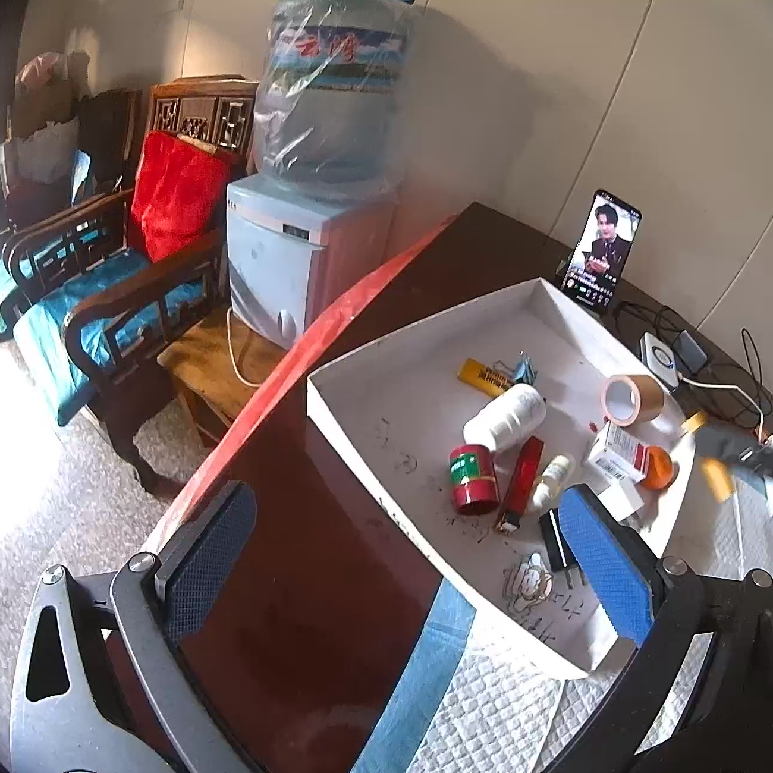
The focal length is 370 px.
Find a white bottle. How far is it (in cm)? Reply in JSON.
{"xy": [506, 416], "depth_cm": 24.6}
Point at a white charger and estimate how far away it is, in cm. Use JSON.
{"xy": [660, 356], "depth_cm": 41.5}
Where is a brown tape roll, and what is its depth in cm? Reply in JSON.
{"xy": [631, 398], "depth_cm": 29.9}
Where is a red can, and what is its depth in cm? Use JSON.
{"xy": [472, 478], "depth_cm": 21.9}
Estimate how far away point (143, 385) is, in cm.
69.6
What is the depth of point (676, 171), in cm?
44.7
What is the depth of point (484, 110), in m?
0.54
